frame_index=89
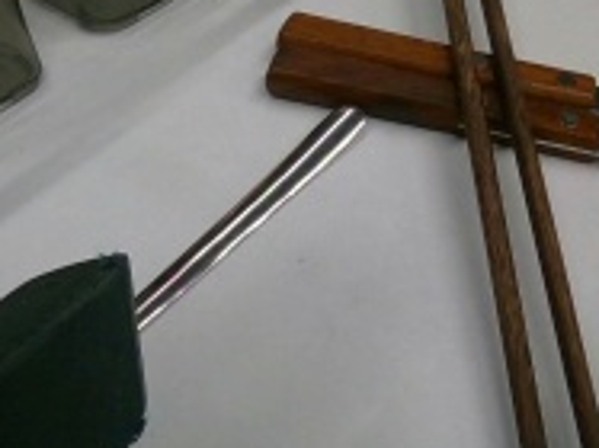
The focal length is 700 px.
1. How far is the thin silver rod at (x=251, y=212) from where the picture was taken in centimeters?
17.9 cm
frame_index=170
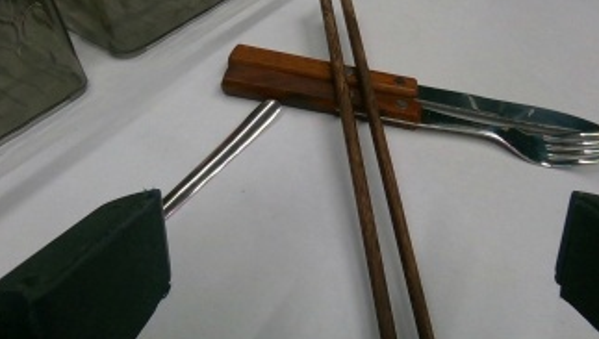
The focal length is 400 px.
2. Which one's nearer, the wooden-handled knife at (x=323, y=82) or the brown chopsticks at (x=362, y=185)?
the brown chopsticks
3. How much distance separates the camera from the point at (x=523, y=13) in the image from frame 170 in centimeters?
27.9 cm
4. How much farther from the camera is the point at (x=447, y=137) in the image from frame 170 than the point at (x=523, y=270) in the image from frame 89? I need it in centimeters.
2.6 cm
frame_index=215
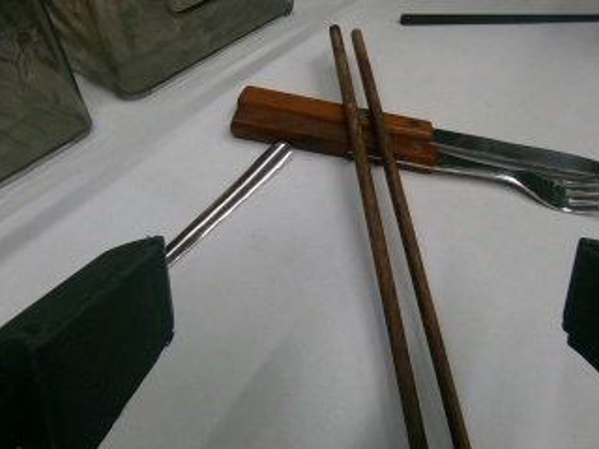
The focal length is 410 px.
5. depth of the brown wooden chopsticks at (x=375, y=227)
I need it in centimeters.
15.7 cm
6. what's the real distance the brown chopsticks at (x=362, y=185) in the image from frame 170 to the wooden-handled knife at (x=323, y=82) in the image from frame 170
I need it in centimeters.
6.4 cm
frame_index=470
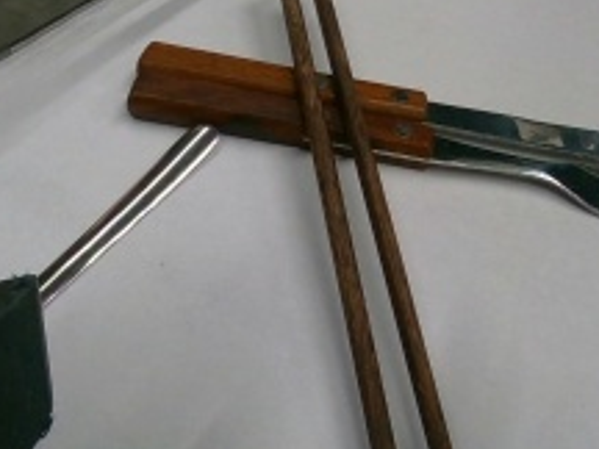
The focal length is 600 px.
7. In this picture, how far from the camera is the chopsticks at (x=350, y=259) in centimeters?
15.8 cm
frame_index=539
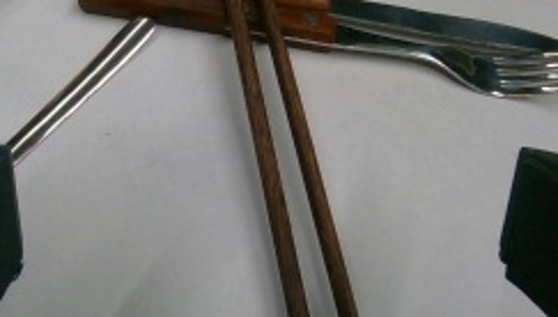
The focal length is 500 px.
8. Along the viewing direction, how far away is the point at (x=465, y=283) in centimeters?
14.5 cm
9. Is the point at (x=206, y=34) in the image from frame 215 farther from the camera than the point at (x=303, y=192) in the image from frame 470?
yes
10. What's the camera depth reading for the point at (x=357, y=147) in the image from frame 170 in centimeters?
17.3 cm
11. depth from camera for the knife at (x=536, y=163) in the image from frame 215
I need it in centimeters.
18.8 cm
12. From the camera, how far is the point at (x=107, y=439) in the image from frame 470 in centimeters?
12.3 cm
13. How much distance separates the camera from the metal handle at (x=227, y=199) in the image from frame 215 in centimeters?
17.1 cm
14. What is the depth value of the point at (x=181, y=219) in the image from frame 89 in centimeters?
17.8 cm
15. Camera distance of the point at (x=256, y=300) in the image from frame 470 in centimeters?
15.2 cm
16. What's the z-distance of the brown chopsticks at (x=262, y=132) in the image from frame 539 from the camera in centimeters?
15.5 cm
